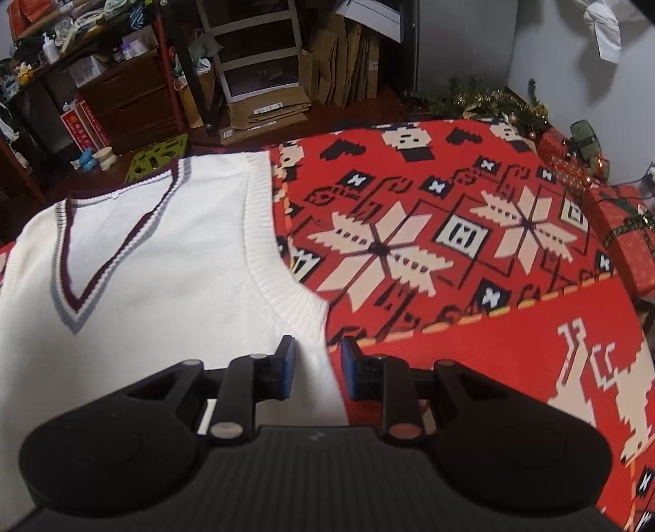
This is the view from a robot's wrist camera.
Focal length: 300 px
> the depth at the point at column 304, row 61? Give it in millimetres. Reply in plain English.
Maybe 1221mm.
> i need the depth for the vest at pixel column 164, row 287
Give it in millimetres. Reply in plain English.
The camera is 207mm from the vest at pixel column 164, row 287.
> is the blanket at pixel column 450, row 246 closer than 80mm to the camera
No
> The point at column 258, row 50 vs the point at column 353, row 407, which is nearer the lens? Reply in plain English.
It looks like the point at column 353, row 407 is nearer.
